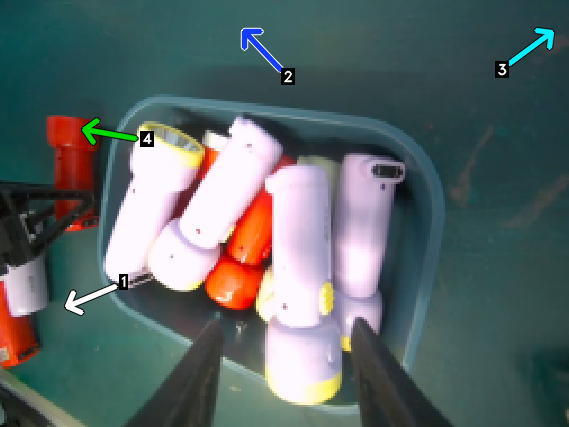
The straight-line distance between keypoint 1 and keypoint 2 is 382 mm.
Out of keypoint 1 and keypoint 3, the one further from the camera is keypoint 1.
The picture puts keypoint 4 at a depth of 259 mm.
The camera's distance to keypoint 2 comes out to 228 mm.
